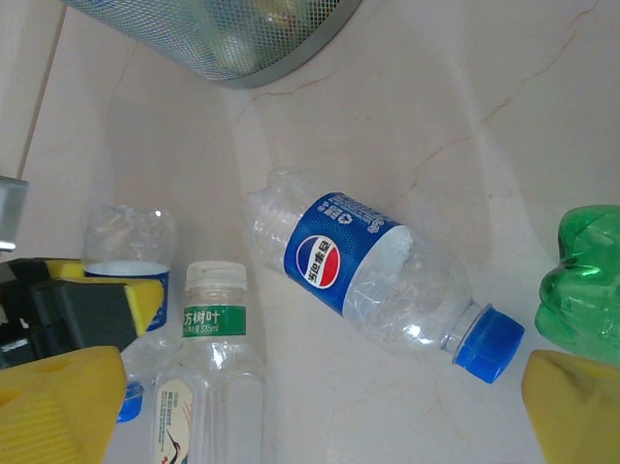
Prompt: Is my end effector aligned on the blue-capped bottle near 401,291 inside 3.4 cm?
Options: No | Yes
Response: No

Prompt: To get my fingers lined up with the green bottle near 593,312, which way and how far do I move sideways?
Options: 9 cm left | 9 cm right
Response: 9 cm right

Prompt: How far forward, along the gripper's axis, is the green bottle near 593,312 from the tips of the jaws?
Options: 4 cm | 22 cm | 13 cm | 7 cm
Response: 4 cm

Prompt: Estimate how far from the lens the blue-capped bottle near 401,291 is.
Options: 28 cm | 18 cm
Response: 18 cm

